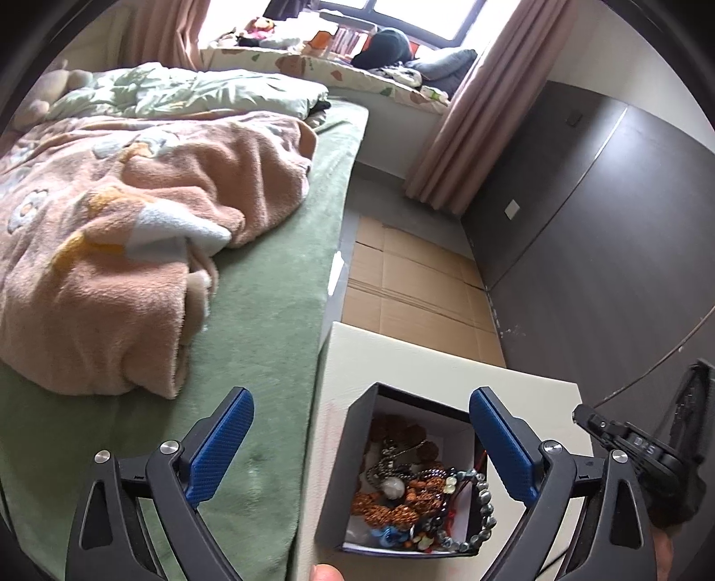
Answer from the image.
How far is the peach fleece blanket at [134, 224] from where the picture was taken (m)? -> 0.14 m
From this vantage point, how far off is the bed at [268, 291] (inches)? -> 10 in
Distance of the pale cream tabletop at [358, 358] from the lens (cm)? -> 26 cm
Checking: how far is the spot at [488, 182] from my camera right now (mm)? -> 1415 mm
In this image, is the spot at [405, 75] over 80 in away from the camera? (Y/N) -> N
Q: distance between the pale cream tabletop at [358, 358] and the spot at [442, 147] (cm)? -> 139 cm
